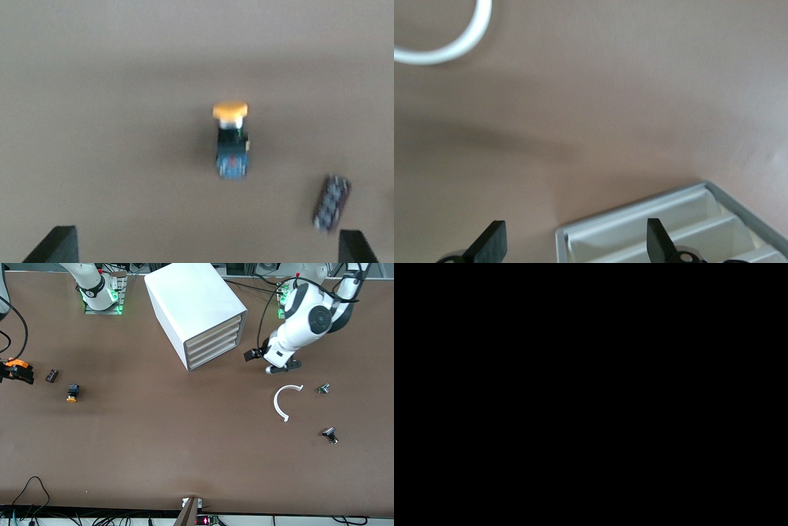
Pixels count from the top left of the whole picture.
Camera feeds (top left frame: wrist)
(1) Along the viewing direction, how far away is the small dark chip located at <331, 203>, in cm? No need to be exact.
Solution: Approx. 52 centimeters.
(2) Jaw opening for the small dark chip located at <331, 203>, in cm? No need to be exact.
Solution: Approx. 3 centimeters.
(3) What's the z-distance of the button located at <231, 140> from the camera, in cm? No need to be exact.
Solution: Approx. 50 centimeters.
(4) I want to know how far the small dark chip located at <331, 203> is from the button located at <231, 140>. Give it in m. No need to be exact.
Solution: Approx. 0.14 meters.
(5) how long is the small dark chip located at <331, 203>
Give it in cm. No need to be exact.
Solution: Approx. 7 centimeters.
